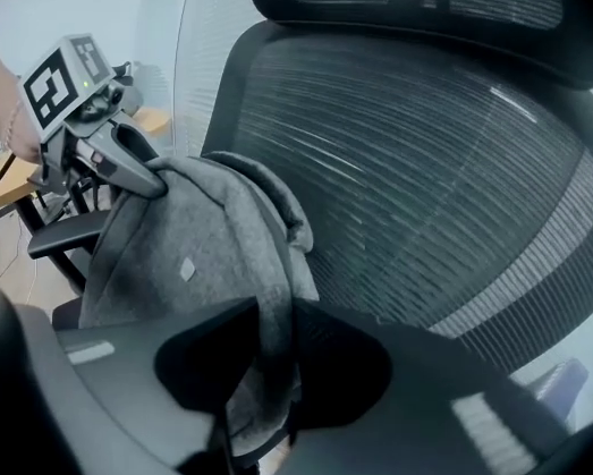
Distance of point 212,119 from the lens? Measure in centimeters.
Around 23.0cm
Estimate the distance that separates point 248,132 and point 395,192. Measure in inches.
Around 9.5in
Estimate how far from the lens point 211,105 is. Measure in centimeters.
Around 39.1cm
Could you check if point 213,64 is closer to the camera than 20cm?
Nope
